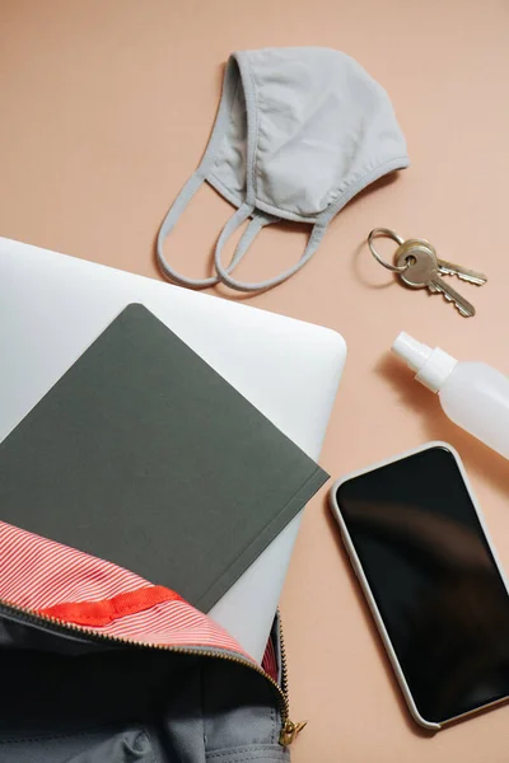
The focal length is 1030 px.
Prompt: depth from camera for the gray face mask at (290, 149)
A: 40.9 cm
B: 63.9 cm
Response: B

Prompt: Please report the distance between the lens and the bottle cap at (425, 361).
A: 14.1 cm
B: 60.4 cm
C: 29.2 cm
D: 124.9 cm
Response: B

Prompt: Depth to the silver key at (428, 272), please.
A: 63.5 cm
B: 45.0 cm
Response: A

